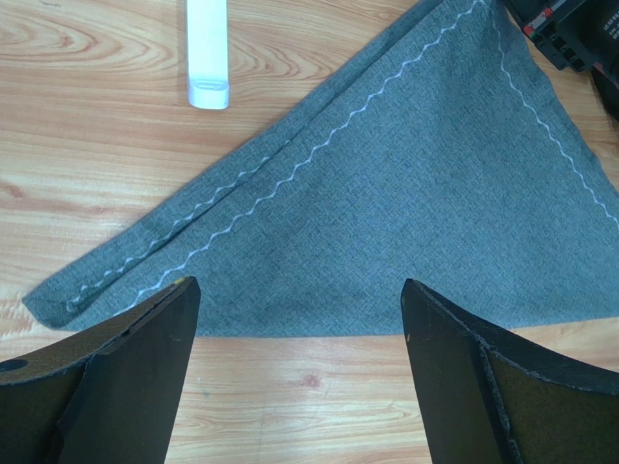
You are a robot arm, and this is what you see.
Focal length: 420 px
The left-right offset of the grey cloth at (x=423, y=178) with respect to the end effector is 11.1 cm to the right.
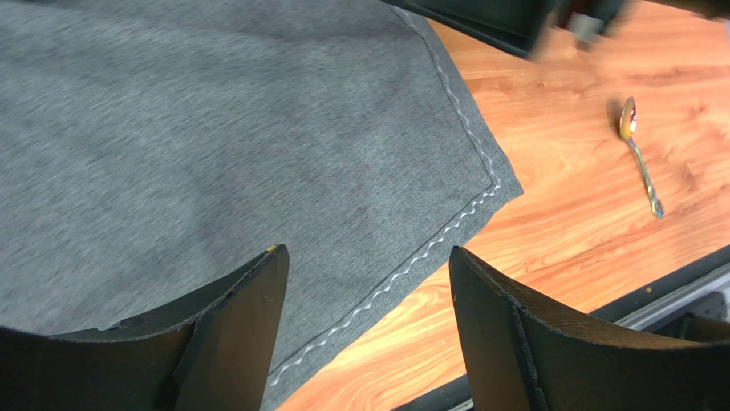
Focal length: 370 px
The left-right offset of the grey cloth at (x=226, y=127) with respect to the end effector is 10.6 cm to the left.
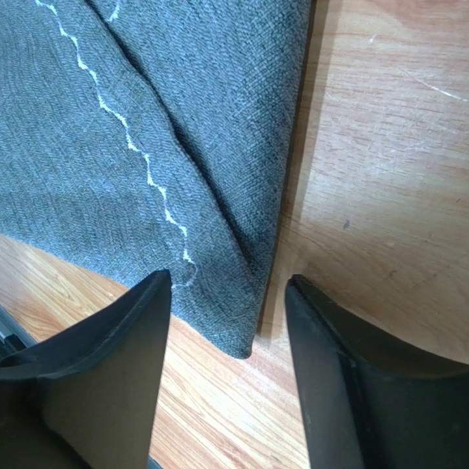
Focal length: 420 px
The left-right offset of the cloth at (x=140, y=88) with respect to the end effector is 3.7 cm to the left.
